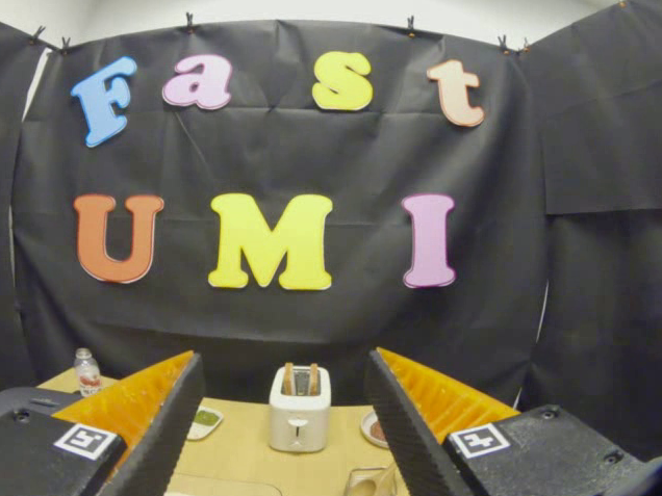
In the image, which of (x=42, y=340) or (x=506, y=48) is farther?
(x=506, y=48)

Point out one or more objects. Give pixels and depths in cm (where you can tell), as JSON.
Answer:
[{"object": "white toaster", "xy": [299, 413], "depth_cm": 60.2}, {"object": "small clear chopstick holder", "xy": [368, 491]}, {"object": "small plastic bottle", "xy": [87, 371], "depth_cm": 60.9}, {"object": "rice cooker", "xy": [15, 409]}]

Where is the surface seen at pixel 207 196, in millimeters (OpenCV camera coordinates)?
(-378, -180, 972)

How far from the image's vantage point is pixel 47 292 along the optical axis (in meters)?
0.83

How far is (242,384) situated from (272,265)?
44.4 centimetres

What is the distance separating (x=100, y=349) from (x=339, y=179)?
3.382 feet

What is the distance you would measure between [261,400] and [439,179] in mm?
1001

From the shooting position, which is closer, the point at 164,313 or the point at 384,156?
the point at 164,313

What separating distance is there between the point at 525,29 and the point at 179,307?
2.13 metres

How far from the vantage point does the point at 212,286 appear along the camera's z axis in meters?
0.96

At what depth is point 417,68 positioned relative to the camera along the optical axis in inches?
42.84

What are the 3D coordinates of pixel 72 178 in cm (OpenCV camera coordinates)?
(-84.6, -25.2, 84.3)

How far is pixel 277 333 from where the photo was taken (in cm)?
97.7

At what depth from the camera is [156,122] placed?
3.046ft

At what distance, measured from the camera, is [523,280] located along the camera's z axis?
3.457 ft

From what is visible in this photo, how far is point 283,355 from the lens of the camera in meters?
0.98

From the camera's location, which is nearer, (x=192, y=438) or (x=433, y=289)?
(x=192, y=438)

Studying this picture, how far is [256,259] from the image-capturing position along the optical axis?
3.249ft
